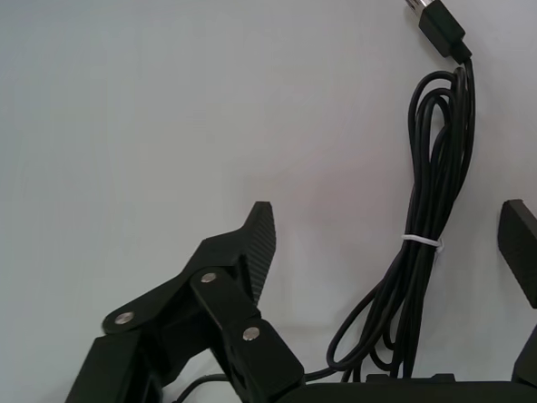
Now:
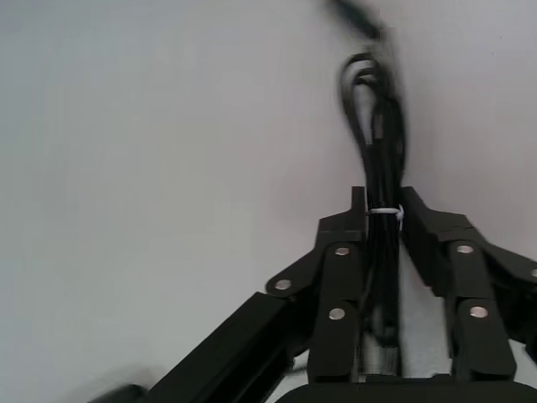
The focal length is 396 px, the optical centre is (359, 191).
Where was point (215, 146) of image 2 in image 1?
[212, 140]
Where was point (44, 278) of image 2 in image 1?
[40, 273]
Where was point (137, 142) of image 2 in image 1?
[133, 136]
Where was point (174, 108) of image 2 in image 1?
[170, 102]
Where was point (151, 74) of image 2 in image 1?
[147, 68]
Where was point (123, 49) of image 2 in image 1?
[119, 42]
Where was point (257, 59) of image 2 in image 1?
[254, 52]
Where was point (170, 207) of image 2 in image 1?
[167, 202]
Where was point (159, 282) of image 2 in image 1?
[155, 278]
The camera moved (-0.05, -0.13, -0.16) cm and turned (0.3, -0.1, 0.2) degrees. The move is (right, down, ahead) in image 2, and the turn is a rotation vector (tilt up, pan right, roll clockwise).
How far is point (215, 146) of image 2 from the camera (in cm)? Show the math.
Same point in image 1: (212, 140)
Lens distortion: small
With the camera's turn undone = (212, 140) rotated by (-0.3, 0.1, -0.2) degrees = (213, 143)
Shift in y = 143 - 146 = -3 px, too small to triangulate
Depth ~ 19.0 cm
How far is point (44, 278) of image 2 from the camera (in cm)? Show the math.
Same point in image 1: (40, 273)
Lens distortion: small
With the camera's turn undone = (40, 273) rotated by (-0.3, 0.1, -0.2) degrees = (41, 276)
Shift in x = 41 - 44 = -3 px, too small to triangulate
Depth ~ 21.5 cm
